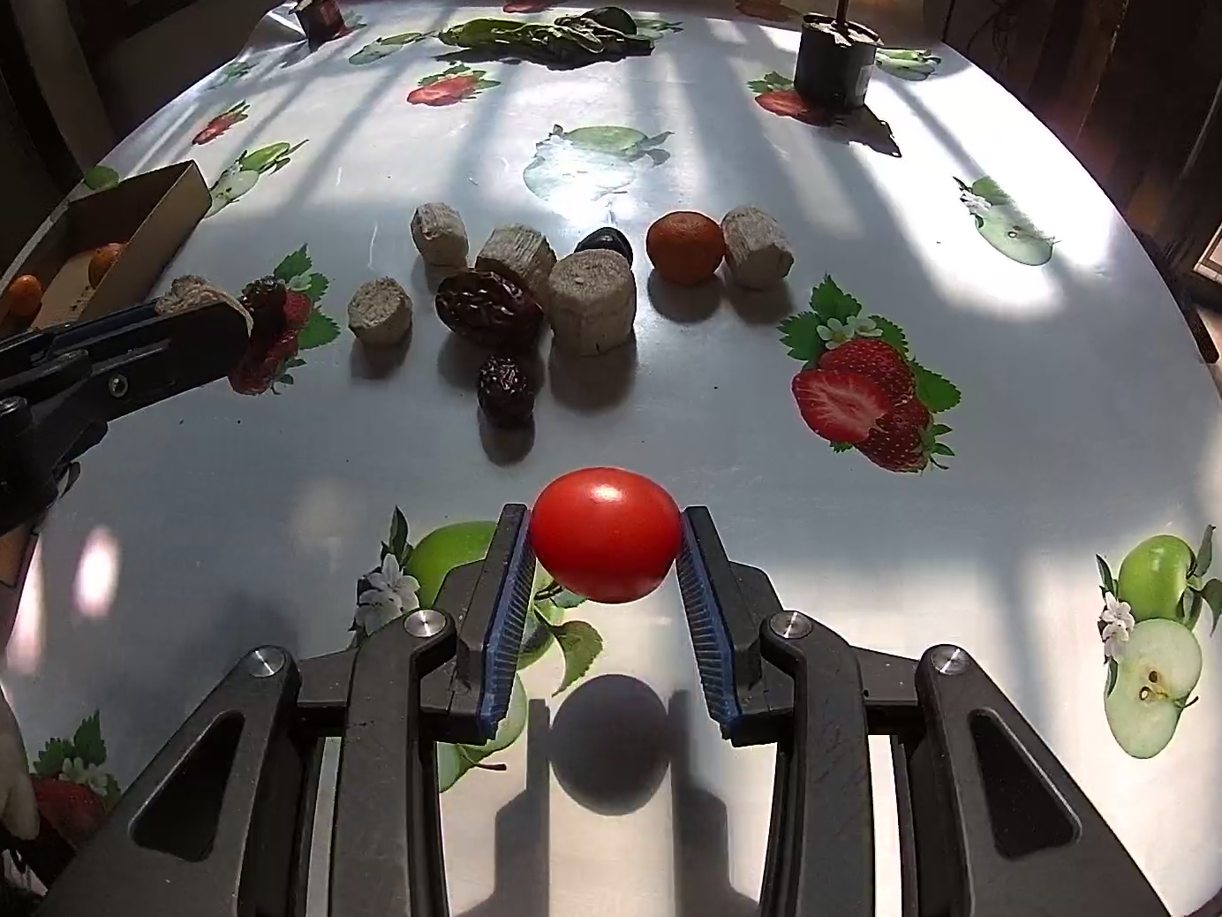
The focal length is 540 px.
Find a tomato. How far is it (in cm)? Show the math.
Pixel: (606, 527)
Edge pixels: (534, 504), (673, 561)
Span in the image = √((673 - 534)² + (561 - 504)²) = 150 px
True span ≈ 3.1 cm
Depth = focal length × true span / span in the image = 540 × 3.1 / 150 = 11.2 cm
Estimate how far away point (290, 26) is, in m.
0.54
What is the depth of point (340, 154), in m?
0.31
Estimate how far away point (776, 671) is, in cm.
7.0
